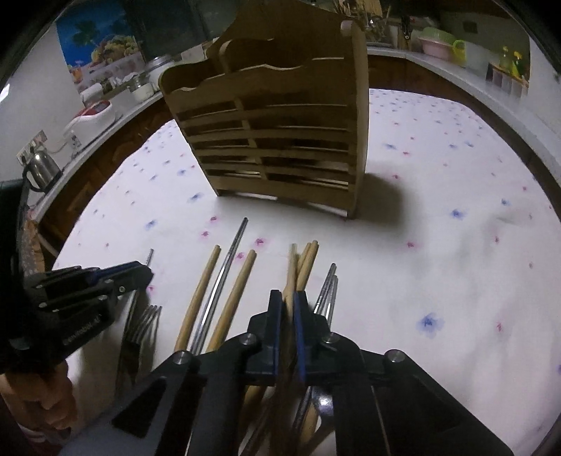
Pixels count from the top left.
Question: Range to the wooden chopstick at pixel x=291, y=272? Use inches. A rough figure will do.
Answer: 6 inches

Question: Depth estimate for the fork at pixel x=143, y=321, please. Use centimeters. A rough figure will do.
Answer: 14 centimeters

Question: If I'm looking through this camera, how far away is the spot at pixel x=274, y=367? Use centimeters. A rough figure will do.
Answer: 7 centimeters

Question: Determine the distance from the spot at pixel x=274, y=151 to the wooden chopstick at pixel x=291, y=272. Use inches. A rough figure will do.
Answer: 3 inches

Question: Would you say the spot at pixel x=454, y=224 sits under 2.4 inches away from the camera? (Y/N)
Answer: N

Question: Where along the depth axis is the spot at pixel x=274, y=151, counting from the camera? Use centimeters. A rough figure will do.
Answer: 14 centimeters

